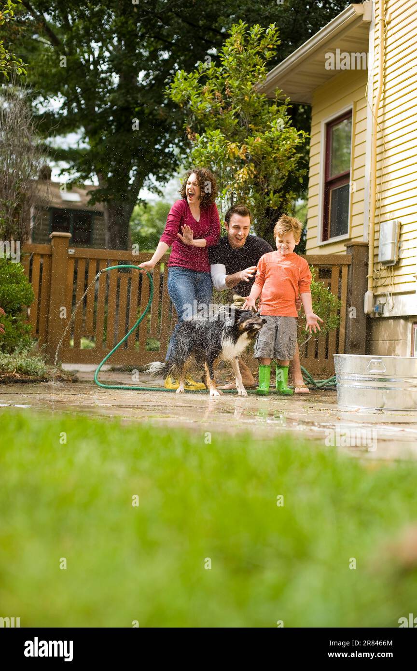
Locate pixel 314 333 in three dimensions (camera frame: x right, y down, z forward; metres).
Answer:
(1.26, -0.02, 16.50)

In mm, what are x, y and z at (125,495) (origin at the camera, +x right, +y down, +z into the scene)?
(-228, 439, 3814)

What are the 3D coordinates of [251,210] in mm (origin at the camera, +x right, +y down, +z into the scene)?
(556, -1611, 17891)

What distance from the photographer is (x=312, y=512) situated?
3.62m

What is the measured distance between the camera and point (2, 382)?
12141 mm

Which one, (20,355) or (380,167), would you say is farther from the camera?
(380,167)

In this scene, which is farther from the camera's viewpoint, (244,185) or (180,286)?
(244,185)

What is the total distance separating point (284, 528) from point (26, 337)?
37.0 feet

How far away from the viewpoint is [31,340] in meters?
14.7

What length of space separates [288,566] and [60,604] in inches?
23.7

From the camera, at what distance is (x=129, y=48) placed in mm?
35719

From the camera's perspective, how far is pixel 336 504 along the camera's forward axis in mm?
3859

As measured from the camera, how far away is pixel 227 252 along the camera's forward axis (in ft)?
41.9

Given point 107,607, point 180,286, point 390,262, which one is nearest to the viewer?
point 107,607

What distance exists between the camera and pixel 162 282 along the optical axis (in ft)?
56.2

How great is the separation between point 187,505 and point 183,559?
0.67m

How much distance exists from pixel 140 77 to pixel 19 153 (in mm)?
17862

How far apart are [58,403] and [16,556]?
19.3 ft

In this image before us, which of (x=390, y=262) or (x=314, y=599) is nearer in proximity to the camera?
(x=314, y=599)

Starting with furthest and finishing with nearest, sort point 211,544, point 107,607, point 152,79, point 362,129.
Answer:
point 152,79 → point 362,129 → point 211,544 → point 107,607

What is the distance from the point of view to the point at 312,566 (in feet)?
9.74

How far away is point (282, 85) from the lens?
21.4 meters

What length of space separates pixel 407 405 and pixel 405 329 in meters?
5.89
